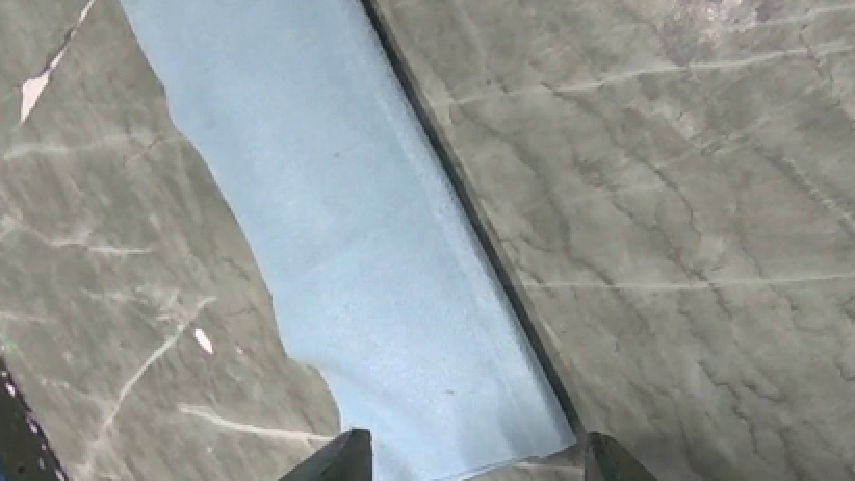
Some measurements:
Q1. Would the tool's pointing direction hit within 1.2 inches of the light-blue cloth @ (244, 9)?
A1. no

